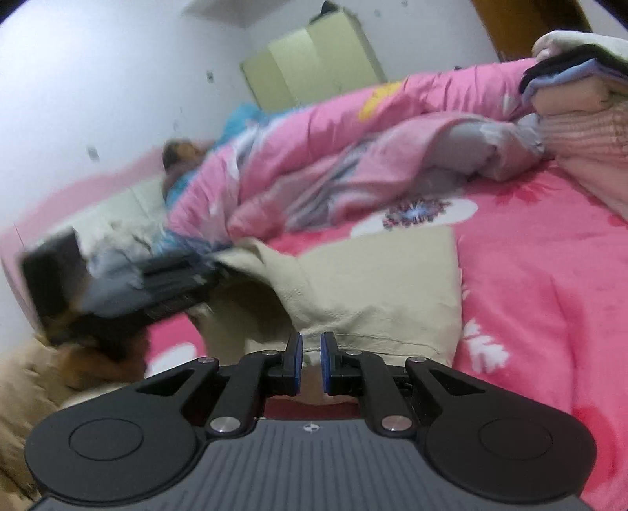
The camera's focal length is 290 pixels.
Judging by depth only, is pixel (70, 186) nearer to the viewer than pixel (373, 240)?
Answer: No.
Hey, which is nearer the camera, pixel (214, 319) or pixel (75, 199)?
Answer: Pixel (214, 319).
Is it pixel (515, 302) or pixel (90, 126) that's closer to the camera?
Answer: Pixel (515, 302).
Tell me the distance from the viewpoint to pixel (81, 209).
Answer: Around 103.5 cm.
